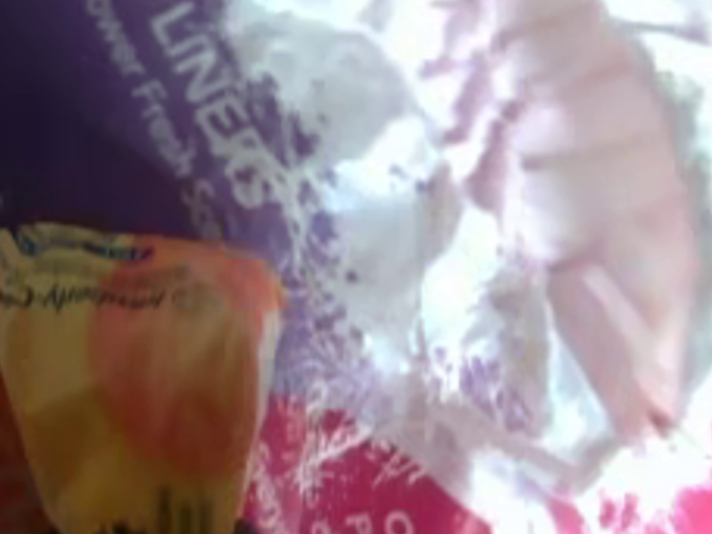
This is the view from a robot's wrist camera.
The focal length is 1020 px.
pixel (170, 457) depth = 3.0 inches
distance from camera to pixel (242, 226) = 3.9 inches
depth reading for pixel (473, 270) = 4.2 inches
pixel (632, 204) depth estimate = 4.5 inches
pixel (295, 376) depth = 4.0 inches
estimated depth of pixel (107, 463) = 3.0 inches
